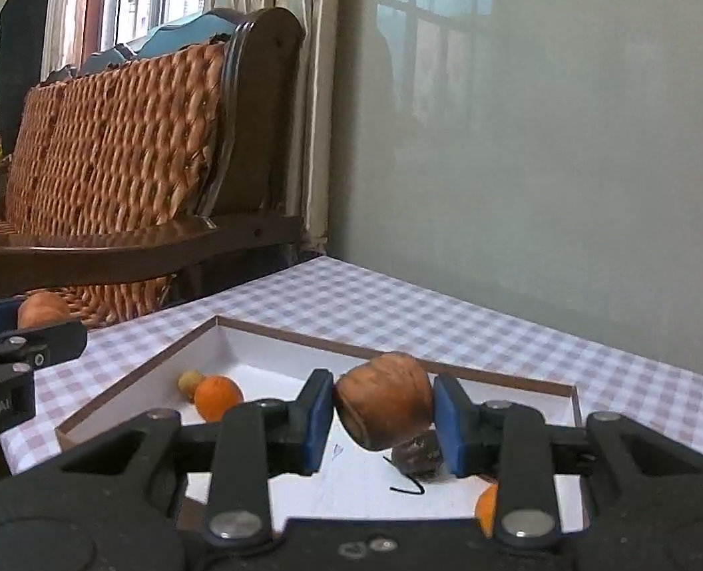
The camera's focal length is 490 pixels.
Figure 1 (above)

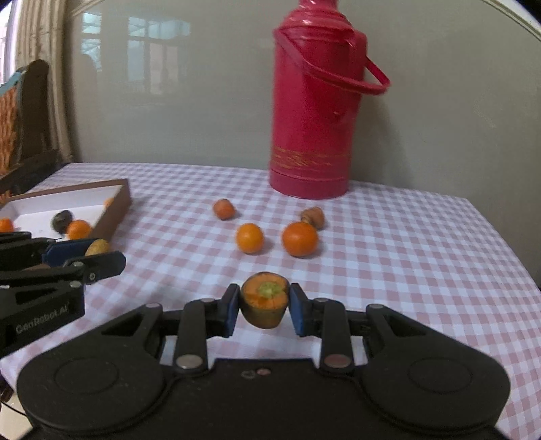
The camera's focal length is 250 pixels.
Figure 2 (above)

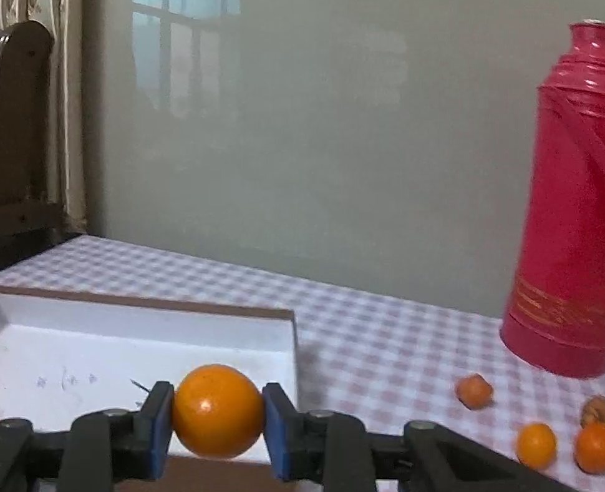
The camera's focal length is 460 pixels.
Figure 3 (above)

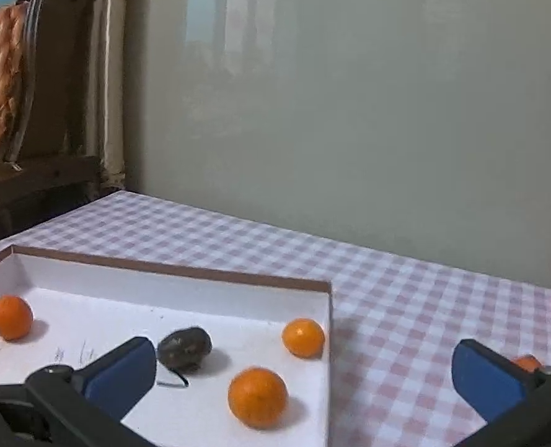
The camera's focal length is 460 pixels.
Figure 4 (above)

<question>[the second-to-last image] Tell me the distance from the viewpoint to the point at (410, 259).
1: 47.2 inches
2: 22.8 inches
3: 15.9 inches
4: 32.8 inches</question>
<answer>2</answer>
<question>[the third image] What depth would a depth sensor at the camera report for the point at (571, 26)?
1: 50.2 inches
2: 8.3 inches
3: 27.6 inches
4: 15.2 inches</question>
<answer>4</answer>
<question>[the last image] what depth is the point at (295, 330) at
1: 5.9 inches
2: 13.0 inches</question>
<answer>2</answer>
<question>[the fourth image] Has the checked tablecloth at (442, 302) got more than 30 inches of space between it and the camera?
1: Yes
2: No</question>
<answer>2</answer>
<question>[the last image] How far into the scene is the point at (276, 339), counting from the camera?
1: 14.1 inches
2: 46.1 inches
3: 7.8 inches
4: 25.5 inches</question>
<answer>1</answer>
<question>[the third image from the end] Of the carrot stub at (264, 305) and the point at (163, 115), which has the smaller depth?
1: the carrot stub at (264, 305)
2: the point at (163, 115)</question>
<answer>1</answer>
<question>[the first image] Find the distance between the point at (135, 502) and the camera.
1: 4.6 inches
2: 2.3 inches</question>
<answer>2</answer>
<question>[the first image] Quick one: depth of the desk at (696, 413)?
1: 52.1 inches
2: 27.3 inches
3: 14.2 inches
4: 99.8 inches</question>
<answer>3</answer>
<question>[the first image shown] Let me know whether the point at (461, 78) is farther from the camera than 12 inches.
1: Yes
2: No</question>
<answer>1</answer>
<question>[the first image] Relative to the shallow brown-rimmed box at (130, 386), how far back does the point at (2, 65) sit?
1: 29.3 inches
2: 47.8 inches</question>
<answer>2</answer>
